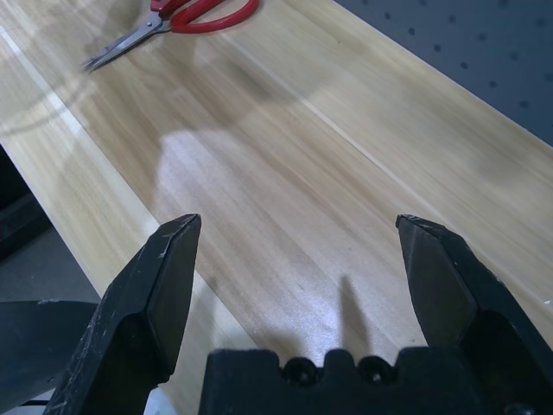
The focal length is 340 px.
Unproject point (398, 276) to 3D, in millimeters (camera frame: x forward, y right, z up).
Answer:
(200, 74, -41)

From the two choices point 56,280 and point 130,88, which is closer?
point 130,88

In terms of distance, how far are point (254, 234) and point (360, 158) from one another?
0.090 m

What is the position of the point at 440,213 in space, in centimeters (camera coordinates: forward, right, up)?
(21.5, 10.6, -0.5)

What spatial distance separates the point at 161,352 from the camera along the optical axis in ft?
0.279

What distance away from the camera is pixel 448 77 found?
25.9 cm

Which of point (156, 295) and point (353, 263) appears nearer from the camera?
point (156, 295)

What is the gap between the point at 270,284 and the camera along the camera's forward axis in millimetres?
200

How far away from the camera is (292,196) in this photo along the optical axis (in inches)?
8.84

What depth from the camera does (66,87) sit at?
27.2cm

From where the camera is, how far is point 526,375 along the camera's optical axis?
66 millimetres

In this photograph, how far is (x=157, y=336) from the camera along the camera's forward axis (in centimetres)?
8.2

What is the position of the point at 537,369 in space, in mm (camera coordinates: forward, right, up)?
(64, 49, -31)

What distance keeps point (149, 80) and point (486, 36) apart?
242 millimetres

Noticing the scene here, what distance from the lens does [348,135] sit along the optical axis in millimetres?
244

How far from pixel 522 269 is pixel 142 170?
0.245 metres

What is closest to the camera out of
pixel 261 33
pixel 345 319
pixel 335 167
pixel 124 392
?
pixel 124 392

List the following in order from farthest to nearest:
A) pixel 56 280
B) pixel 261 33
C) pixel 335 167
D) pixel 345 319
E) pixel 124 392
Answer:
pixel 56 280
pixel 261 33
pixel 335 167
pixel 345 319
pixel 124 392

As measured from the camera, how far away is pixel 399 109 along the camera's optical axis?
0.826 ft

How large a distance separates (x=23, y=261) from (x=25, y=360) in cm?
65.8

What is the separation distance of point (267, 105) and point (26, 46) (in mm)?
221

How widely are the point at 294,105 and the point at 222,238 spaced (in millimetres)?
115

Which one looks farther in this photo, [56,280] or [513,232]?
[56,280]
